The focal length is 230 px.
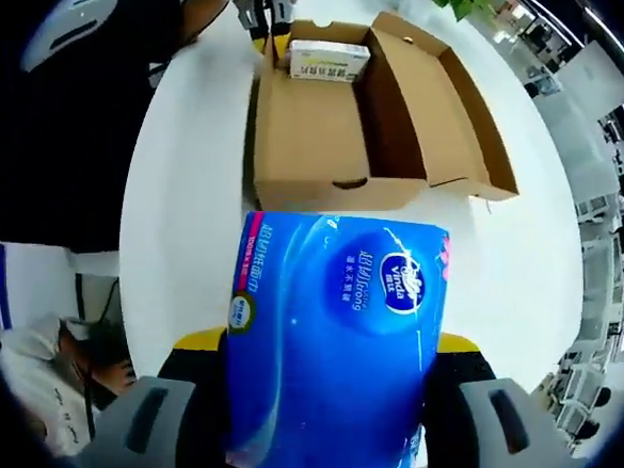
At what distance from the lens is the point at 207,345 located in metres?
0.081

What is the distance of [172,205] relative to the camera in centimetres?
25.0

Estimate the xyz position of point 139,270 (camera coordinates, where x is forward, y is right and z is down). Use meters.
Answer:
(0.231, -0.230, 0.048)

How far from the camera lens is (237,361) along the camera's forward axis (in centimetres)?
7.2

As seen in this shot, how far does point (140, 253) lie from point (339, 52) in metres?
0.394

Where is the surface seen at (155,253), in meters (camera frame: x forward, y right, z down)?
(0.237, -0.202, 0.025)

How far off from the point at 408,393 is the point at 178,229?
11.04 inches

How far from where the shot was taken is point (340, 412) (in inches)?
2.40

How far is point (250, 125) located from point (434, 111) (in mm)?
247

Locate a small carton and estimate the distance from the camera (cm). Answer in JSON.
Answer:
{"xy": [328, 60], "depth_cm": 26.0}

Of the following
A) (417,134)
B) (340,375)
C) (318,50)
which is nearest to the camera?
(340,375)

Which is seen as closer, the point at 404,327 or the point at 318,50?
the point at 404,327

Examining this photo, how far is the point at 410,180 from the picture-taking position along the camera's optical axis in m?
0.173

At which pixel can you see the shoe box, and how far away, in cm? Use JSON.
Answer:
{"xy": [370, 122], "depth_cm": 28.5}

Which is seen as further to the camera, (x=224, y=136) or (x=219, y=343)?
(x=224, y=136)

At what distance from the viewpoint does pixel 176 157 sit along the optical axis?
0.862 ft

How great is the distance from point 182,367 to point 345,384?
6.1 cm

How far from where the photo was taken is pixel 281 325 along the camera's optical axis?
71mm

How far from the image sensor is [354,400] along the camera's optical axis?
2.47 inches
